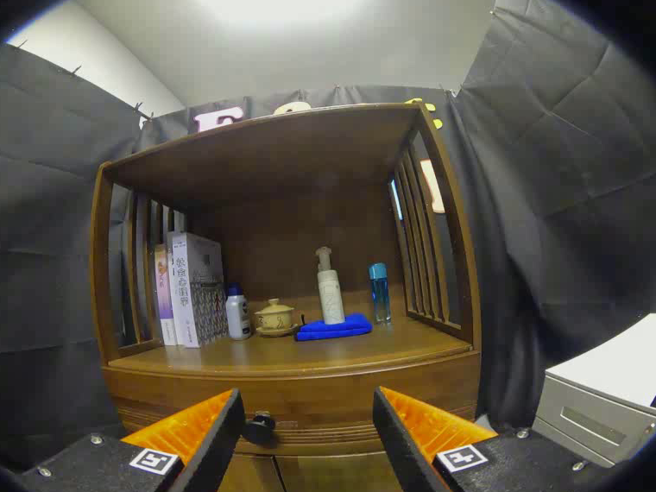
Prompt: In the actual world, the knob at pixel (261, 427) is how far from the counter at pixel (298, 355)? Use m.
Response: 0.148

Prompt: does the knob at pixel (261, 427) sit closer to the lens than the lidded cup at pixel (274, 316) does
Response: Yes.

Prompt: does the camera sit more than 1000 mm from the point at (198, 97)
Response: Yes.

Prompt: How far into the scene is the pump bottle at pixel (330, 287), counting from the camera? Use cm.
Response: 58.3

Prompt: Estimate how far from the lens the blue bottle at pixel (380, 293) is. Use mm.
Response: 570

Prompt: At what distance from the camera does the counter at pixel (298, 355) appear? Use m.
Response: 0.379

